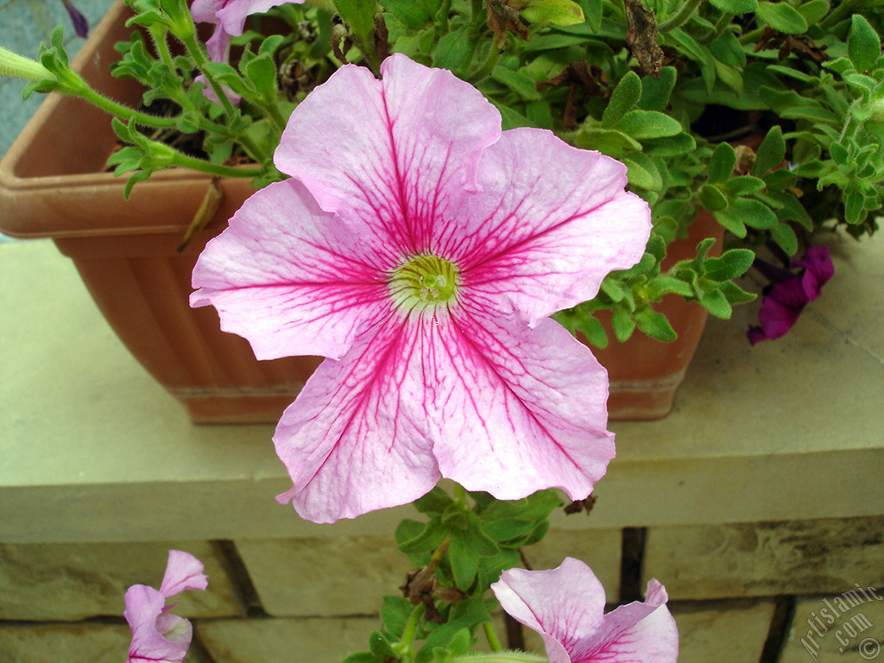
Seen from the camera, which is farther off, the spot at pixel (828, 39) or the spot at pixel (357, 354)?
The spot at pixel (828, 39).

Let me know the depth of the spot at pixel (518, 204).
Approx. 8.6 inches.

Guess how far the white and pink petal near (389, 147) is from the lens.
Approx. 8.5 inches.

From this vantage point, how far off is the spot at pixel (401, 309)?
Approx. 9.4 inches.

